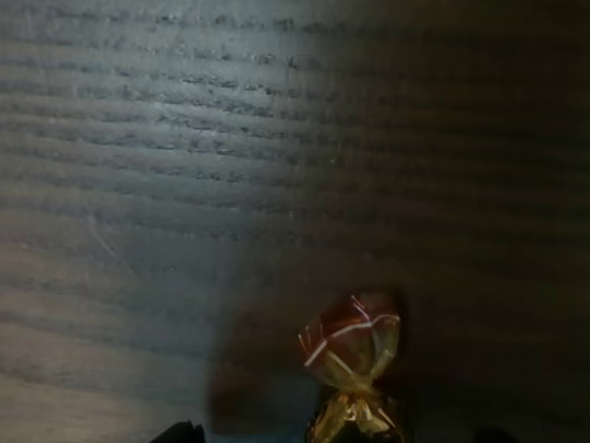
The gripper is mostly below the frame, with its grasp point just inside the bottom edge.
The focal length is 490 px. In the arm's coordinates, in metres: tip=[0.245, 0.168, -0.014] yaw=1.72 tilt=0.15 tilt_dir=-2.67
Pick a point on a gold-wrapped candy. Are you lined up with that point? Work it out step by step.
Gold-wrapped candy: at (355, 415)
Going straight down, the gripper lands at: (346, 427)
Error right in the image ≈ 0.001 m
Error up in the image ≈ 0.009 m
Image right, in the arm's axes = (cos(yaw), sin(yaw)) = (cos(1.72), sin(1.72)) = (-0.149, 0.989)
Image up, in the arm's axes = (-sin(yaw), cos(yaw)) = (-0.989, -0.149)
Move = error right · image right + error up · image up = 0.001 · (-0.149, 0.989) + 0.009 · (-0.989, -0.149) = (-0.009, 0.000) m
Target = tip + move = (0.245, 0.168) + (-0.009, 0.000) = (0.236, 0.168) m
Distance to move = √((-0.009)² + 0.000²) = 0.009 m
Lined up (within 0.02 m)? 0.009 < 0.02, so yes
